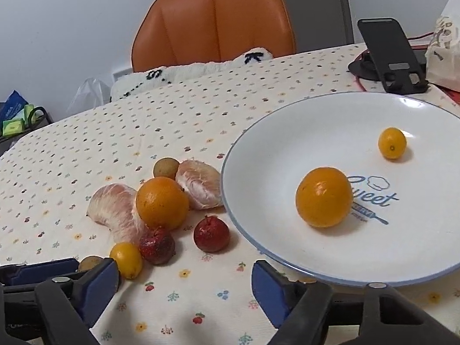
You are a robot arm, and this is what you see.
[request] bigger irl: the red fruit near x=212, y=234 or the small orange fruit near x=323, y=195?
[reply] The small orange fruit.
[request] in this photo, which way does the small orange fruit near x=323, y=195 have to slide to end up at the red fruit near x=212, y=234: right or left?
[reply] Left.
